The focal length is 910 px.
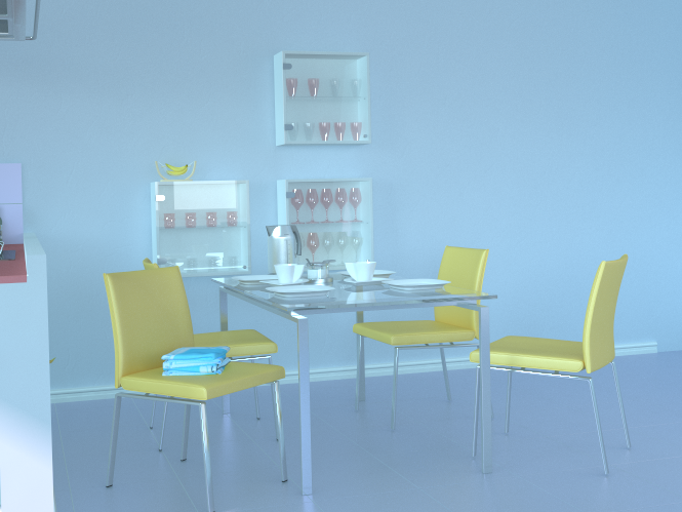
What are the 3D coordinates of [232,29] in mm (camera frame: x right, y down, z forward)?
(-534, -1114, 4404)

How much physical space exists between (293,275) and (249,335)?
380 millimetres

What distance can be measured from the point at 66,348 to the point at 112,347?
0.70 feet

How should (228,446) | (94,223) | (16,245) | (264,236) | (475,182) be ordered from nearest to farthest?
(228,446), (16,245), (94,223), (264,236), (475,182)

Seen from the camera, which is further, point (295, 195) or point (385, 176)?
point (385, 176)

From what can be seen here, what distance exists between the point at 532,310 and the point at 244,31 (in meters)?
2.16

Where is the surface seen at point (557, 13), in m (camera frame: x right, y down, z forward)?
(1.18, -1.33, 5.01)

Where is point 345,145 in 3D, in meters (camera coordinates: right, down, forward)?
(0.02, -0.56, 4.60)

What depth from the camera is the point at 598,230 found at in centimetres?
517

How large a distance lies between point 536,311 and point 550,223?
488mm

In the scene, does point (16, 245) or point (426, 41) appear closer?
point (16, 245)

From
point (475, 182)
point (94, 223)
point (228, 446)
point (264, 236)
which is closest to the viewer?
point (228, 446)

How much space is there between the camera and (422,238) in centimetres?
481

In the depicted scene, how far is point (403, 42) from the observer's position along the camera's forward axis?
4.72 meters

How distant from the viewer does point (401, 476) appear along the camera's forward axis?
306 centimetres

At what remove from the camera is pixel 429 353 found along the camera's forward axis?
486 cm

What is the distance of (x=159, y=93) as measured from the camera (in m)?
4.30

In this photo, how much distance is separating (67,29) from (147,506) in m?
2.38

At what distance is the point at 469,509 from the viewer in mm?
2745

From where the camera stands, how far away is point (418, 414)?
3926mm

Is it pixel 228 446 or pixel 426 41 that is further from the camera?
pixel 426 41

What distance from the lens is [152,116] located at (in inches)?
169

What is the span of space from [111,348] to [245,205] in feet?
3.06
